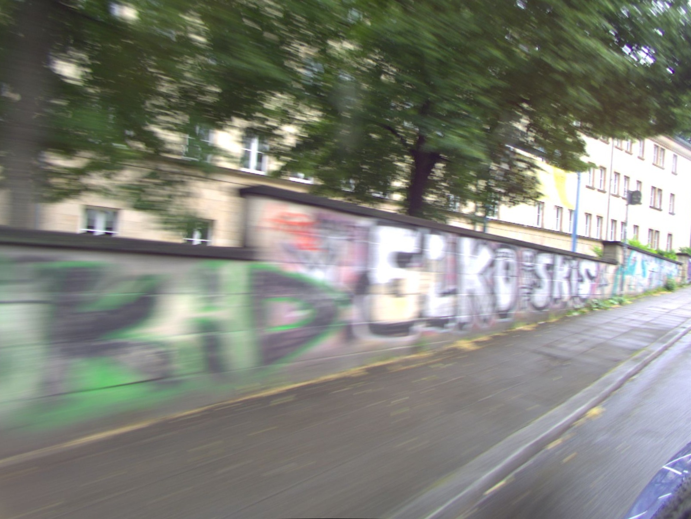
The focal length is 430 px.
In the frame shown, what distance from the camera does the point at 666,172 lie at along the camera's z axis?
41342 millimetres

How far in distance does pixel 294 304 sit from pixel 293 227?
0.71 m

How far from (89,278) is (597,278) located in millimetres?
11557

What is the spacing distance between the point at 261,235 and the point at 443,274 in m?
3.03

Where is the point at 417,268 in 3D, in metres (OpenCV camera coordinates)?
(0.91, 0.11, 5.51)

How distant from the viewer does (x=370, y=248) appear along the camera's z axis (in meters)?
4.94

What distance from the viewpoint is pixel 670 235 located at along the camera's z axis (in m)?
42.4

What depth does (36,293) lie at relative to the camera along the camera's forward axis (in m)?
2.58

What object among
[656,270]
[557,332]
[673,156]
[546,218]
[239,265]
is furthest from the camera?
[673,156]

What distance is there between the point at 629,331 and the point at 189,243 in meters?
8.13

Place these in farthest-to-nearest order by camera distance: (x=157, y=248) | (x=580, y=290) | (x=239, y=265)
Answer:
(x=580, y=290)
(x=239, y=265)
(x=157, y=248)

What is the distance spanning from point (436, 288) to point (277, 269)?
2.68 m

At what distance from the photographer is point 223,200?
17.1 metres

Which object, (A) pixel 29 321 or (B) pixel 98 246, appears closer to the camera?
(A) pixel 29 321

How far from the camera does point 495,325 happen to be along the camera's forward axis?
7.15 meters

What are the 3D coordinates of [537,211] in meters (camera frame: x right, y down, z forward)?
(13.08, -3.17, 29.75)

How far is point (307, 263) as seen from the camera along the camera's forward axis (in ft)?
13.8

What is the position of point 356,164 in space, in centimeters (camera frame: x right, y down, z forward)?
(19, -173, 814)

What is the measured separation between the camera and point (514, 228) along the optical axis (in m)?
28.2

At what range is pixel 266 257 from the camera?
3842 mm

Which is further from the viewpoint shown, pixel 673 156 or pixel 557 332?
pixel 673 156

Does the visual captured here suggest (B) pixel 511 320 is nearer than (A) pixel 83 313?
No

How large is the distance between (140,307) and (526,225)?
29091mm
